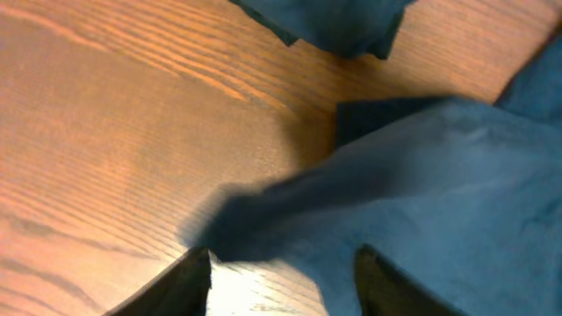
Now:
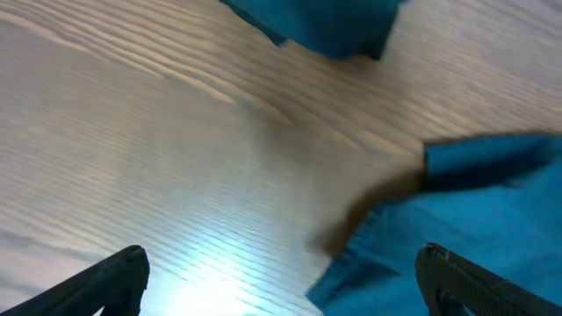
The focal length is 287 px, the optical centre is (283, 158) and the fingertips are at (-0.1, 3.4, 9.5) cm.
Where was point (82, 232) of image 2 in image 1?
[98, 222]
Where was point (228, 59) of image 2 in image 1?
[240, 58]
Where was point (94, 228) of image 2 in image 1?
[109, 219]
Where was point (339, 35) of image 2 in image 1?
[348, 35]
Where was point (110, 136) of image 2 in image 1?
[125, 130]
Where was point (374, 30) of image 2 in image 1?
[382, 30]
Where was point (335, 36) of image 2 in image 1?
[345, 36]
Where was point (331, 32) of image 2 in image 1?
[341, 32]
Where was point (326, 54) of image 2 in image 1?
[335, 54]
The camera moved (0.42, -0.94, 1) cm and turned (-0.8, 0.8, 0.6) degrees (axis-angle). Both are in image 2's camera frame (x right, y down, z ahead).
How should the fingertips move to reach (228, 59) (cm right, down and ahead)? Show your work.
Match in image 1: (240, 58)
Lens distortion: small
Without the rotation = (240, 58) rotated by (0.8, -0.8, -0.6) degrees = (235, 54)
Disparity in x = 235 - 228 = 7 px, too small to triangulate
Depth by eye: about 29.5 cm
Right of the camera = (x - centre x) * depth / focal length = (228 - 283) * 29.5 / 287 = -5.7 cm
Down from the camera = (y - centre y) * depth / focal length = (59 - 158) * 29.5 / 287 = -10.2 cm
From the fingertips = (right, down, depth) - fingertips = (-5.7, -10.2, 29.5) - (-0.1, 3.4, 9.5) = (-5.6, -13.6, 20.0) cm
Would the fingertips close on that exact spot? no
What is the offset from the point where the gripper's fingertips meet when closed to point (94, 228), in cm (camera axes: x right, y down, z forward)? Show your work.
Match in image 1: (109, 219)
Lens distortion: small
Without the rotation = (109, 219) rotated by (0.8, -0.8, -0.6) degrees = (105, 217)
Disparity in x = 105 - 94 = 11 px
Pixels from centre = 105 - 283 = -178 px
Depth = (focal length * move right - pixels from centre * move ahead) / disparity = (287 * 0.42 - (-178) * 1) / 11 = (120.54 - (-178)) / 11 = 298.54 / 11 = 27.1 cm
Right of the camera: about -18.1 cm
Down from the camera: about 6.7 cm
From the fingertips = (right, down, depth) - fingertips = (-18.1, 6.7, 27.1) - (-0.1, 3.4, 9.5) = (-18.0, 3.3, 17.6) cm
Would the fingertips close on that exact spot? no
